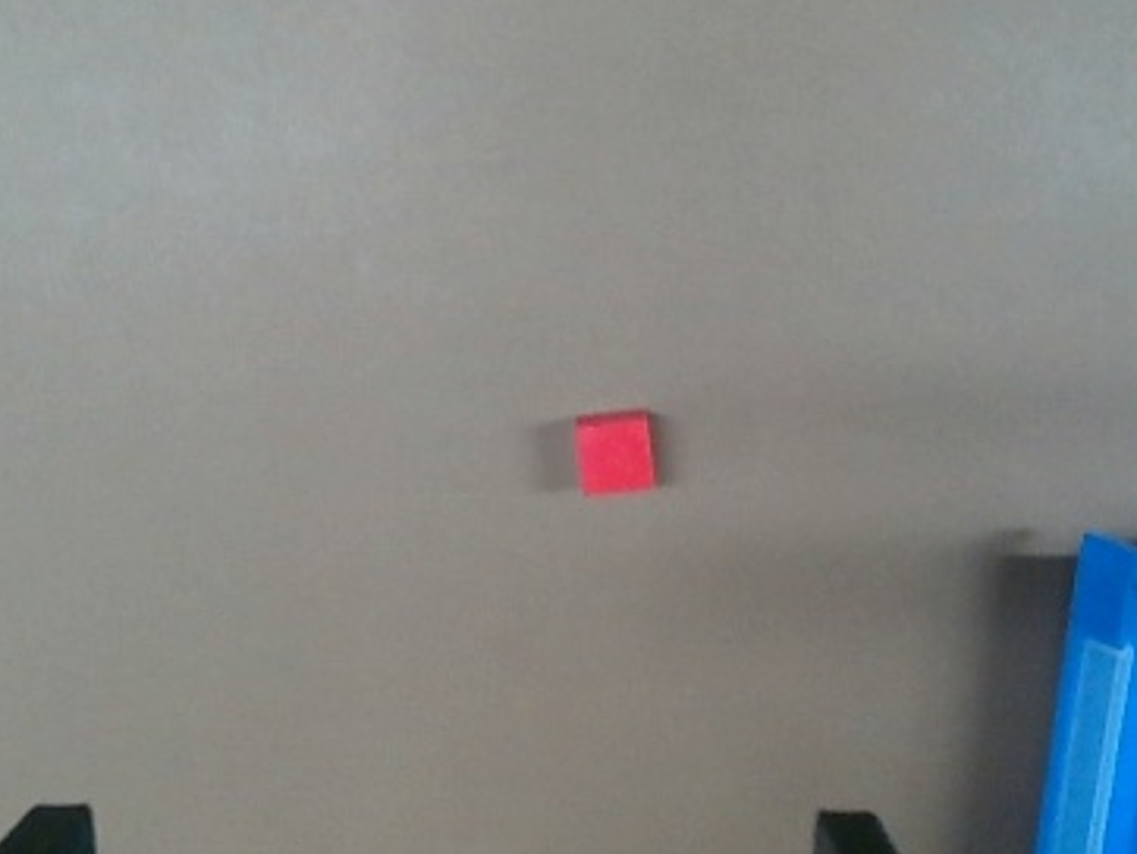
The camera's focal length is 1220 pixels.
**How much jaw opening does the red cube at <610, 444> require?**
The red cube at <610, 444>: about 4 centimeters.

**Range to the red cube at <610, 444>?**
About 60 centimeters from the camera.

